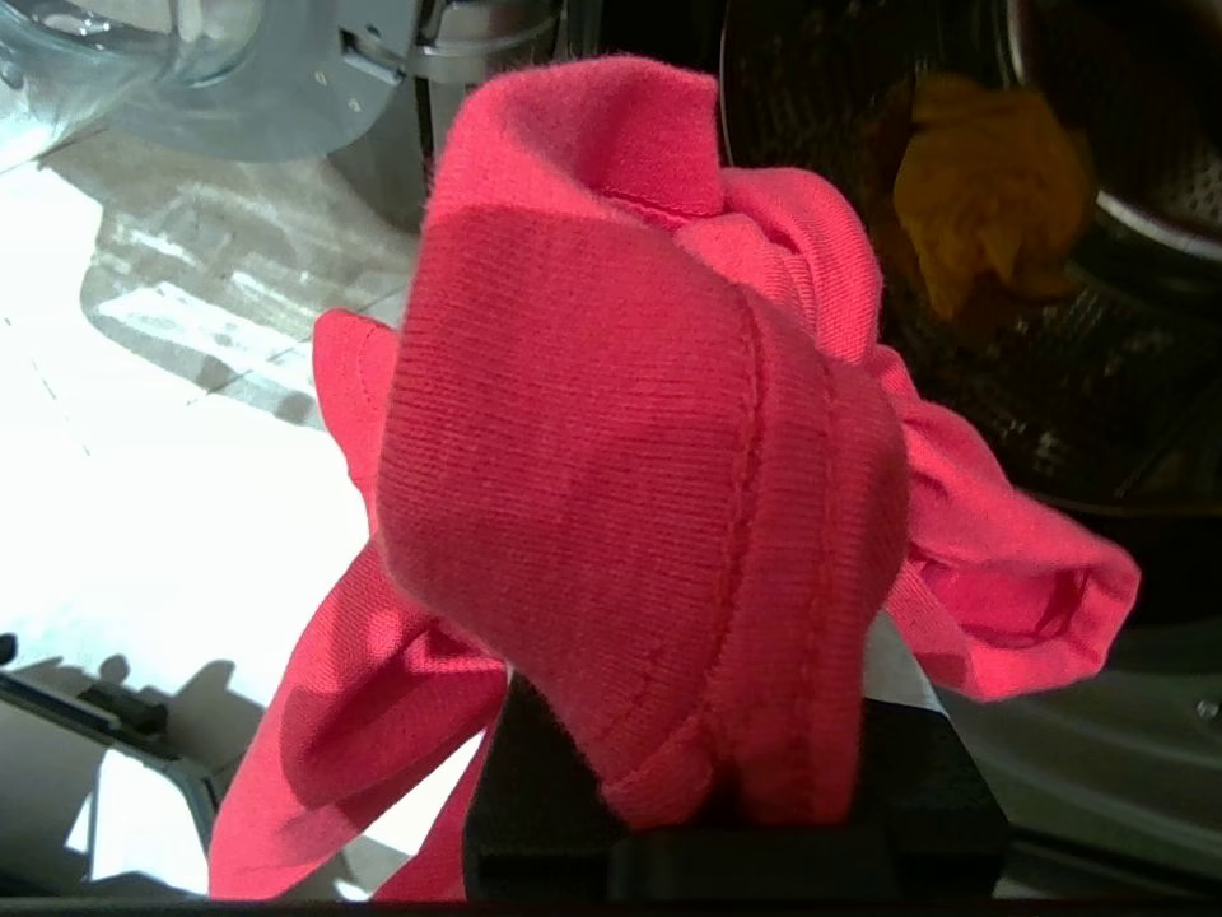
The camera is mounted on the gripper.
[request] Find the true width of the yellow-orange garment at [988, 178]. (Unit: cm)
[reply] That'd be about 17 cm.
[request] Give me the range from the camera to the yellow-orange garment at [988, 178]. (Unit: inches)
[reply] Estimated at 28 in.
